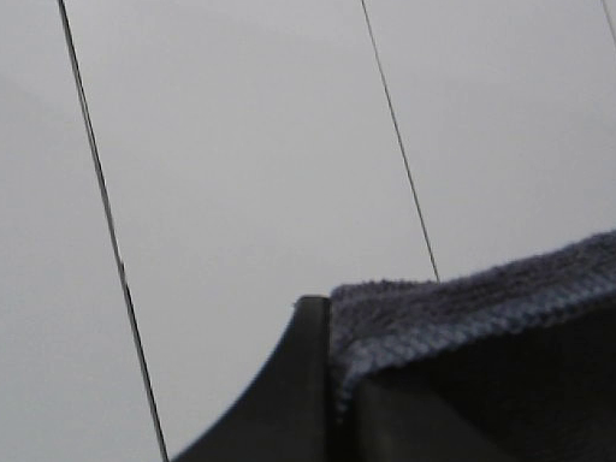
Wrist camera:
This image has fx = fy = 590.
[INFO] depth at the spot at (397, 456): 0.07 meters
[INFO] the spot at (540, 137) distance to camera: 0.90 meters
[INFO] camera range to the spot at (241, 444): 0.07 meters
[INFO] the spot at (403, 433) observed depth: 0.07 meters
